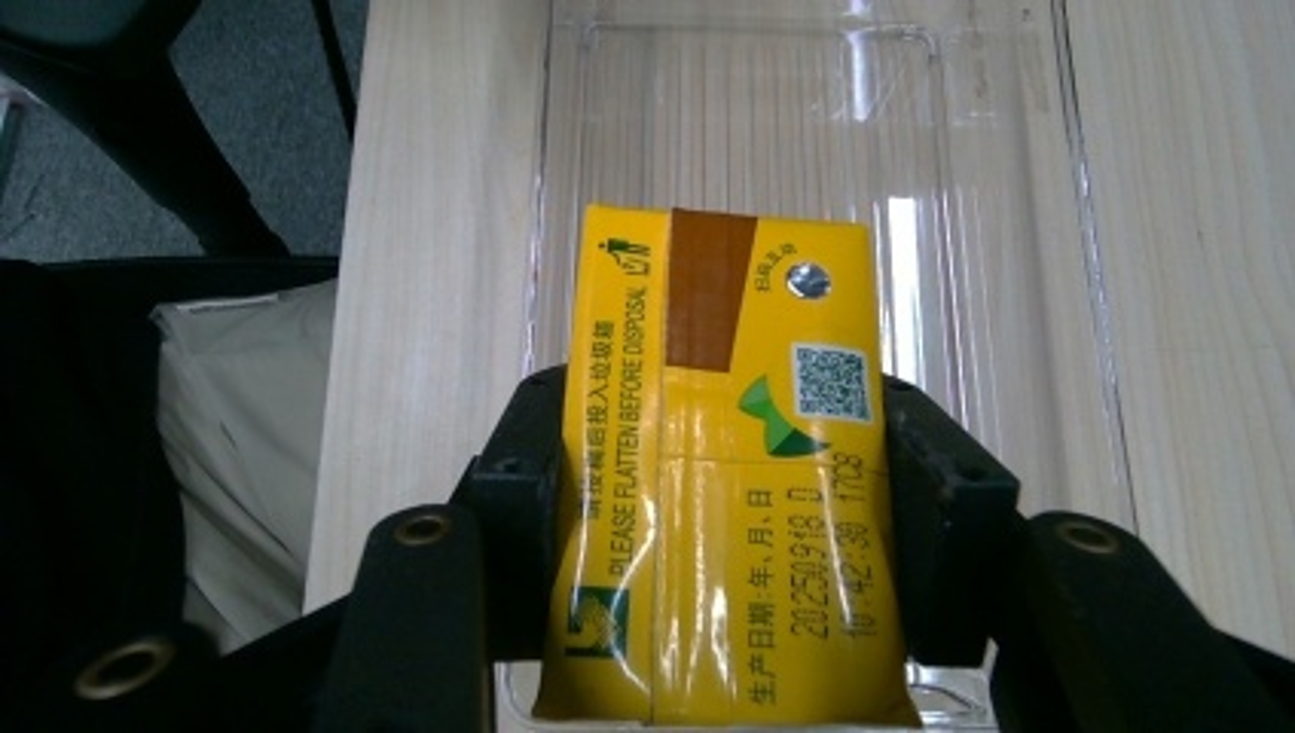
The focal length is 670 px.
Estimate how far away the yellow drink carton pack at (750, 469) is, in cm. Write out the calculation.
Actual span ≈ 4.0 cm
Opposite edges: (566, 463), (884, 475)
Span in pixels = √((884 - 566)² + (475 - 463)²) = 318 px
Depth = focal length · actual span / span in pixels = 670 · 4.0 / 318 = 8.4 cm
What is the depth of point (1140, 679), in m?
0.049
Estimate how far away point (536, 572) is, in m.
0.077
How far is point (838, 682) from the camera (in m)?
0.075
